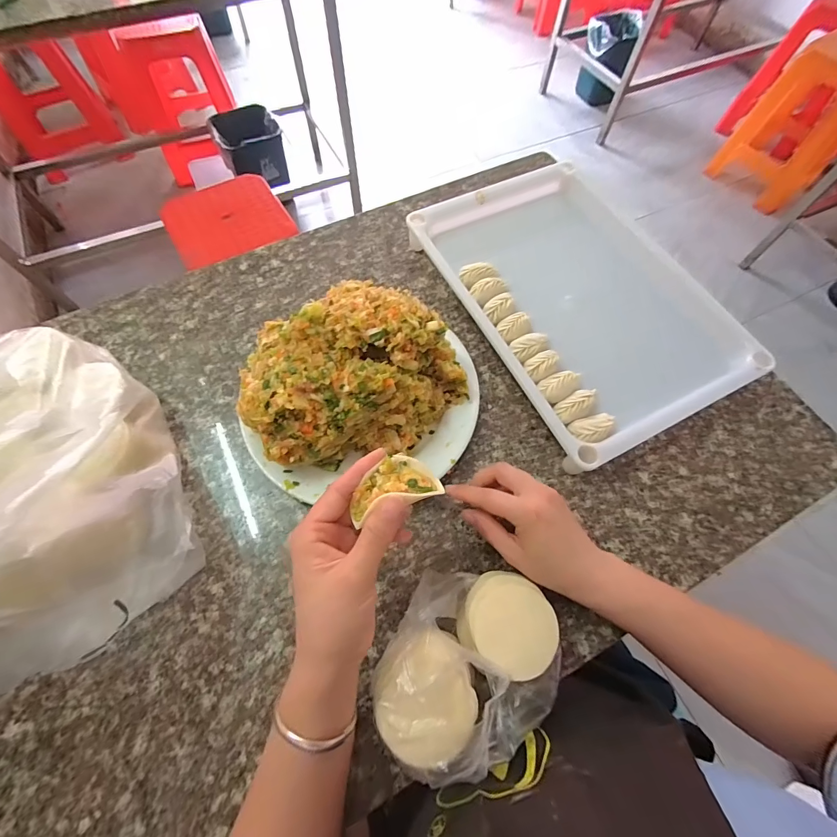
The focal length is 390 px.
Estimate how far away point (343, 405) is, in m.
0.320
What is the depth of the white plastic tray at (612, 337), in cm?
48.0
